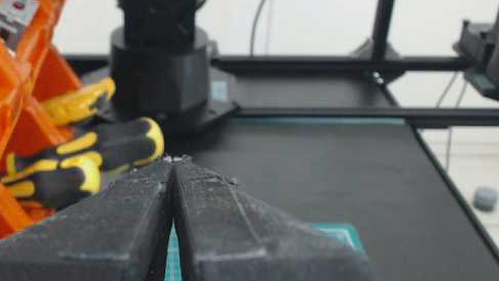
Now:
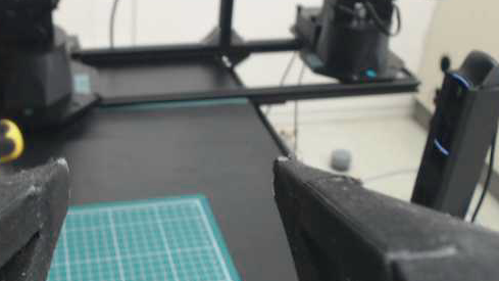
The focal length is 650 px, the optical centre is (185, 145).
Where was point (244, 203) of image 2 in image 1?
[399, 239]
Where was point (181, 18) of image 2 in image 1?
[318, 35]
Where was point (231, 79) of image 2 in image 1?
[382, 97]
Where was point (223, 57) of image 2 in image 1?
[375, 73]
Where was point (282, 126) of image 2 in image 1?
hidden
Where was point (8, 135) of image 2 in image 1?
[148, 134]
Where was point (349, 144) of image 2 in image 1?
[497, 182]
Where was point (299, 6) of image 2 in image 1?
[466, 21]
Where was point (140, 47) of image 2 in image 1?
[283, 57]
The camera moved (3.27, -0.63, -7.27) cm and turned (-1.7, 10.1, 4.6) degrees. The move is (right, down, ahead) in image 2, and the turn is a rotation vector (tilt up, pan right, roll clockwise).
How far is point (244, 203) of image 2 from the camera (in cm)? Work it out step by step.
In image 1: (399, 239)
Lens distortion: small
Corrected for the turn = (399, 239) rotated by (1.7, -10.1, -4.6) degrees = (283, 204)
Parallax in x = 283 - 244 = 39 px
Pixels from centre = 283 - 185 = 98 px
Depth = (focal length × move right - pixels from centre × move ahead) / parallax = (650 × 3.27 - 98 × (-7.27)) / 39 = (2125.5 - (-712.46)) / 39 = 2837.96 / 39 = 72.8 cm
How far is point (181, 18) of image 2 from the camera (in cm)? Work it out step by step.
In image 1: (318, 35)
Lens distortion: small
Corrected for the turn = (318, 35) rotated by (1.7, -10.1, -4.6) degrees = (192, 12)
Parallax in x = 192 - 181 = 11 px
Pixels from centre = 192 - 185 = 7 px
Depth = (focal length × move right - pixels from centre × move ahead) / parallax = (650 × 3.27 - 7 × (-7.27)) / 11 = (2125.5 - (-50.89)) / 11 = 2176.39 / 11 = 197.9 cm
